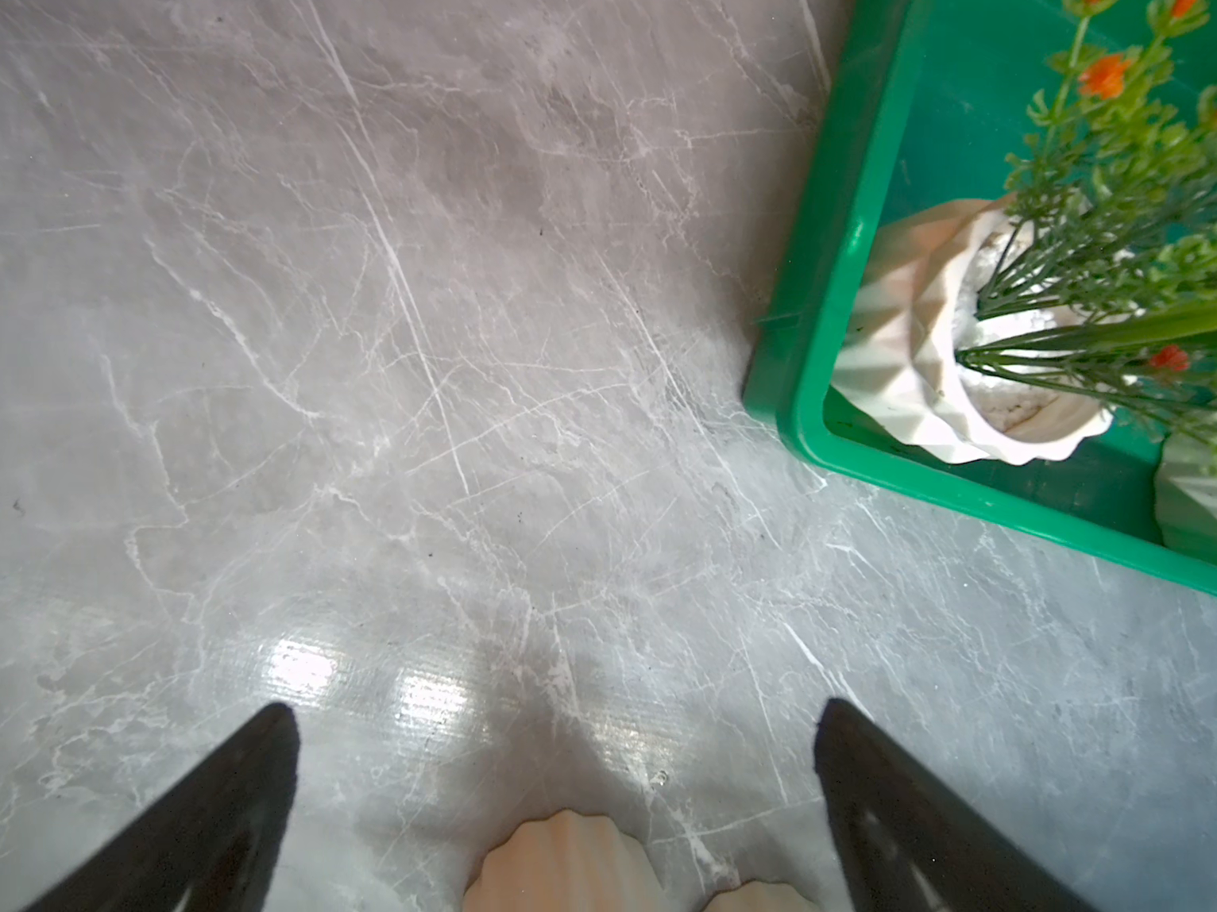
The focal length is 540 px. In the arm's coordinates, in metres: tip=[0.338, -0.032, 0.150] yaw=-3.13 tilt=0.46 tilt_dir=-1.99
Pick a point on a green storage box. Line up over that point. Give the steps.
Green storage box: pixel (955, 25)
Spot straight below the gripper: (496, 538)
Gap right in the picture ≈ 0.213 m
Gap up in the picture ≈ 0.217 m
Picture right, in the arm's axes = (cos(yaw), sin(yaw)) = (cos(-3.13), sin(-3.13)) = (-1.000, -0.012)
Picture up, in the arm's axes = (-sin(yaw), cos(yaw)) = (0.012, -1.000)
Move = gap right × picture right + gap up × picture up = 0.213 × (-1.000, -0.012) + 0.217 × (0.012, -1.000) = (-0.210, -0.220) m
Goal = tip + move = (0.338, -0.032) + (-0.210, -0.220) = (0.128, -0.252) m
Length of the move = √((-0.210)² + (-0.220)²) = 0.304 m
Lined up already (within 0.02 m)? 0.304 ≥ 0.02, so no
